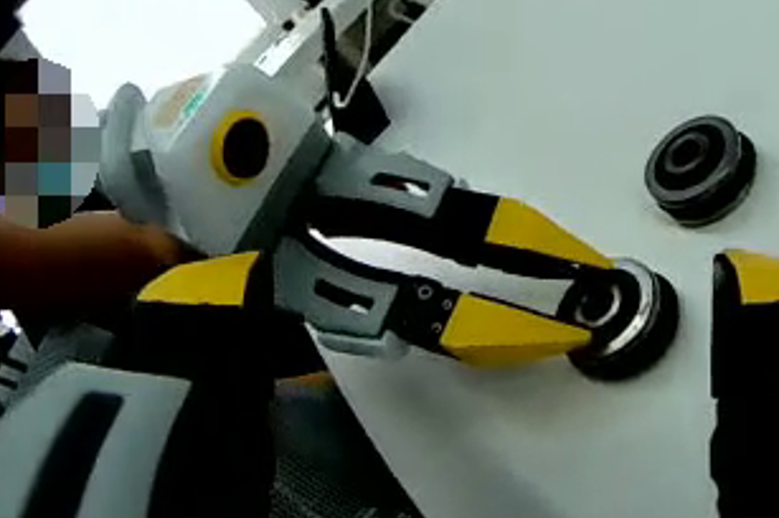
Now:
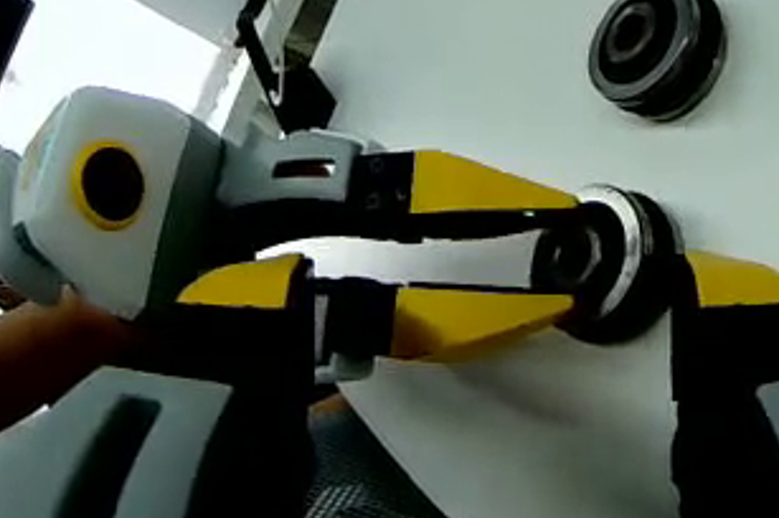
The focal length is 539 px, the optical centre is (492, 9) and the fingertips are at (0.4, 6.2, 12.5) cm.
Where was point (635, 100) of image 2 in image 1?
[675, 204]
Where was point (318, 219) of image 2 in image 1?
[395, 226]
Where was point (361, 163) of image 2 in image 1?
[450, 193]
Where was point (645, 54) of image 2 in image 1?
[692, 173]
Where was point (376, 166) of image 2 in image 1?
[462, 198]
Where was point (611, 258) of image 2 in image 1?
[625, 313]
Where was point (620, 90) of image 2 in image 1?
[665, 194]
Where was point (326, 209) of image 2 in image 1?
[408, 220]
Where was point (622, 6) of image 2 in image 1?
[684, 131]
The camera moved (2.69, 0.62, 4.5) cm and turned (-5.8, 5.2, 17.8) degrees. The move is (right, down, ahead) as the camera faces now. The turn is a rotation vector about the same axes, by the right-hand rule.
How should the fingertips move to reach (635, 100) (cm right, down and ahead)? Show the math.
Match in image 1: (675, 204)
Lens distortion: too large to triangulate
Estimated depth ≈ 14.6 cm
Right of the camera = (x - centre x) * depth / focal length = (635 - 492) * 14.6 / 539 = 3.9 cm
Down from the camera = (y - centre y) * depth / focal length = (100 - 9) * 14.6 / 539 = 2.5 cm
Offset = (right, down, depth) - fingertips = (3.9, 2.5, 14.6) - (0.4, 6.2, 12.5) = (3.5, -3.7, 2.1) cm
If I closed now, would that point be between the fingertips? no
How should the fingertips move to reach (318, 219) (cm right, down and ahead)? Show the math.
Match in image 1: (395, 226)
Lens distortion: too large to triangulate
Estimated depth ≈ 15.2 cm
Right of the camera ≈ -5.4 cm
Down from the camera ≈ 6.5 cm
Offset = (right, down, depth) - fingertips = (-5.4, 6.5, 15.2) - (0.4, 6.2, 12.5) = (-5.8, 0.3, 2.7) cm
If I closed now, would that point be between the fingertips? no
